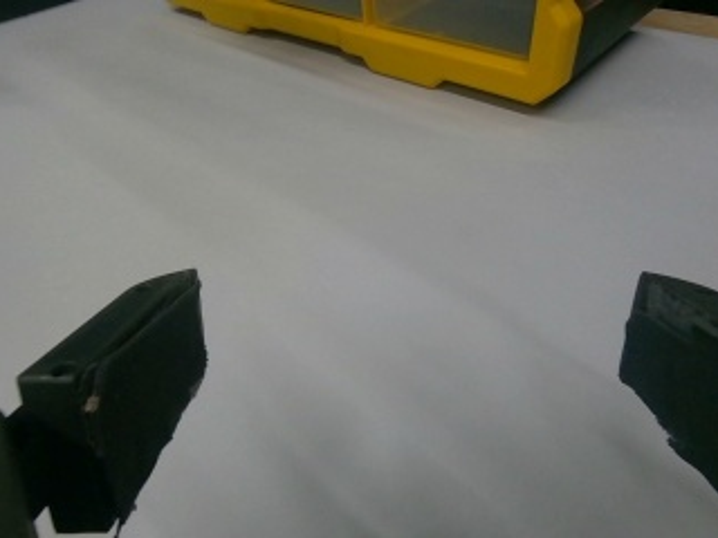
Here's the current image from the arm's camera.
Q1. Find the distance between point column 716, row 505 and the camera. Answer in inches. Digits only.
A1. 4.9

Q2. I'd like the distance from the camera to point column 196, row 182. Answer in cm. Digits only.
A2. 25.3

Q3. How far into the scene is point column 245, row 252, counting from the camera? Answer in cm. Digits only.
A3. 21.1

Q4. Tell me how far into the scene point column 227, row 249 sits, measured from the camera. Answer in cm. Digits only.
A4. 21.3

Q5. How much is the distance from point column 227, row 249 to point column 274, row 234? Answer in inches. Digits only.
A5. 0.8

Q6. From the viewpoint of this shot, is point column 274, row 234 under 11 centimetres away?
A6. No.

